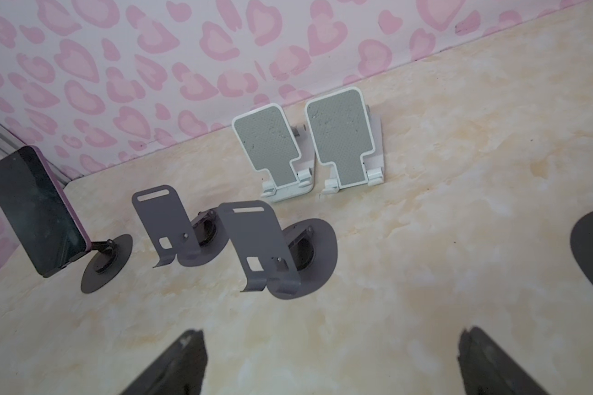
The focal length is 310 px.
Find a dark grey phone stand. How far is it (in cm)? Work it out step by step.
Position in the image: (312, 254)
Edge pixels: (231, 242), (336, 263)
Size in the image = √((336 − 231)² + (263 − 242)²) = 107 px
True size ≈ 10.0 cm
Depth = focal length × true size / size in the image = 310 × 10.0 / 107 = 29.0 cm
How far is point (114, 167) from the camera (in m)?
0.655
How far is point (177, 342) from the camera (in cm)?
8.6
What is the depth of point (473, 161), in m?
0.313
